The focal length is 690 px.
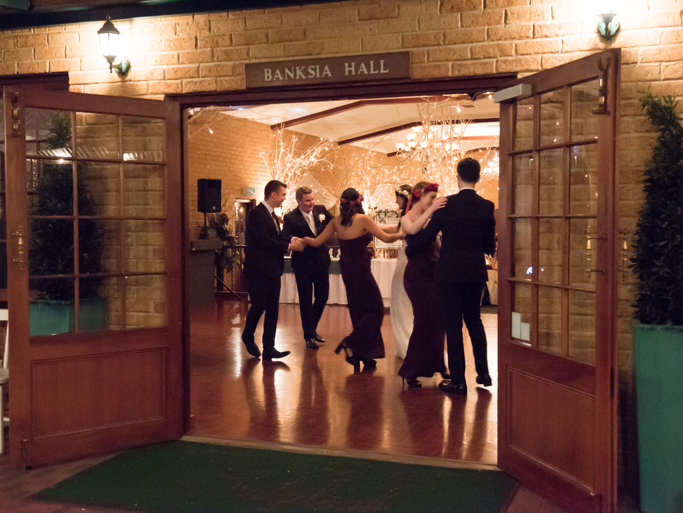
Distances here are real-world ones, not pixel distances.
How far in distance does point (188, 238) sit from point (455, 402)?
2.33 meters

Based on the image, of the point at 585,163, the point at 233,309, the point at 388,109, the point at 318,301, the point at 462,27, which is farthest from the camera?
the point at 388,109

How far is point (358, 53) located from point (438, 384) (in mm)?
2929

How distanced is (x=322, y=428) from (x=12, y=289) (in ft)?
6.86

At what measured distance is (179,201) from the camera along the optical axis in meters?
4.35

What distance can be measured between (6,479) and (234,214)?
416 inches

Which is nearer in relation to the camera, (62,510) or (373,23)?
(62,510)

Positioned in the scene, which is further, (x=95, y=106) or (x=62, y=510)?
(x=95, y=106)

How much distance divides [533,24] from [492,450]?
96.1 inches

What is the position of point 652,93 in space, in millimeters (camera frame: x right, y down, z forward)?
(1574, -823, 3539)

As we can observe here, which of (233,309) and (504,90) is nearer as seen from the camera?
(504,90)

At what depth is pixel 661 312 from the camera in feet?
10.6

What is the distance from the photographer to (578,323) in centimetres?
336

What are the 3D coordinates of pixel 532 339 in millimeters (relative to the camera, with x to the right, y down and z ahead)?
(995, 432, 3643)

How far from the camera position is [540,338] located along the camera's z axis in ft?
11.8

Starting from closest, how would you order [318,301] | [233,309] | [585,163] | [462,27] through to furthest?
[585,163]
[462,27]
[318,301]
[233,309]

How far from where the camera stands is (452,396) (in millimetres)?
5425

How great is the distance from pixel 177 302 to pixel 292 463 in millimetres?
1238

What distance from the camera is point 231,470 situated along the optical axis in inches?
151

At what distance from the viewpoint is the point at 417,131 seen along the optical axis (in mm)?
11475

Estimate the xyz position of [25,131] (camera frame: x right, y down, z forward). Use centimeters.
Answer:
(-176, -70, 385)

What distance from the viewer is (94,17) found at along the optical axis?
454 centimetres

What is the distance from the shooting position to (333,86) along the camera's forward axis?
4152 millimetres
